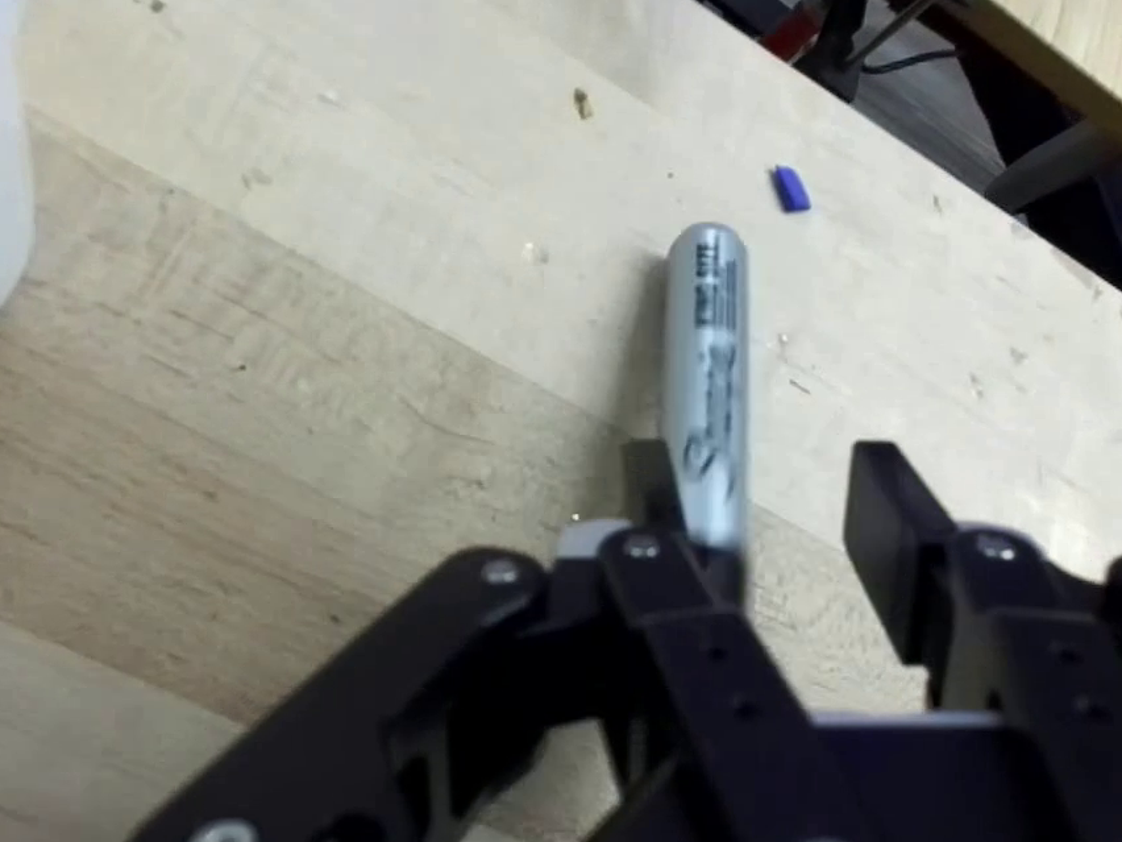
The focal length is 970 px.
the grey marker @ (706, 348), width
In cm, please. 1.9 centimetres.
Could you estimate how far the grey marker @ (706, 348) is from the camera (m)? 0.229 metres.
